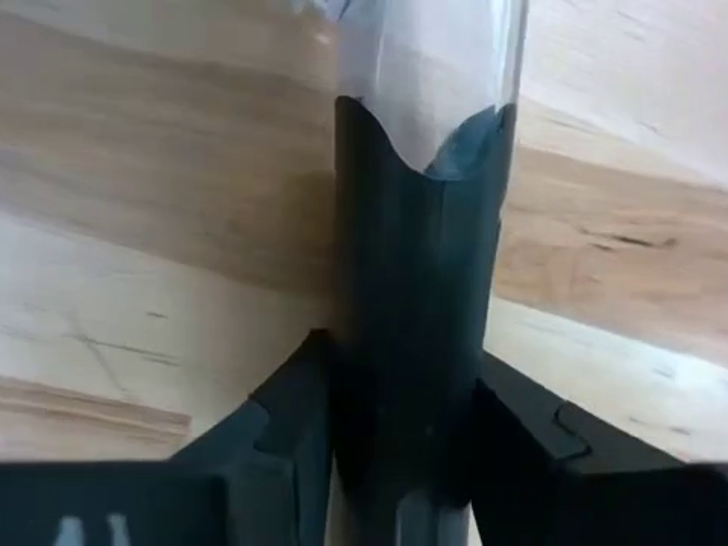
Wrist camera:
Measured from the camera, the black-handled dish brush near (411, 258) is 2.9 in away.
Measured from the camera, the spot at (67, 317) is 3.6 in away.
Measured from the camera, the spot at (246, 35) is 3.5 in away.
Measured from the camera, the spot at (285, 26) is 3.5 in away.
Measured from the camera, the spot at (457, 366) is 3.1 in away.
Measured from the camera, the spot at (389, 299) is 2.9 in away.
The spot at (408, 143) lies at roughly 2.8 in from the camera.
Taking depth into account, the spot at (67, 317) and the spot at (246, 35) are 2.4 in apart.
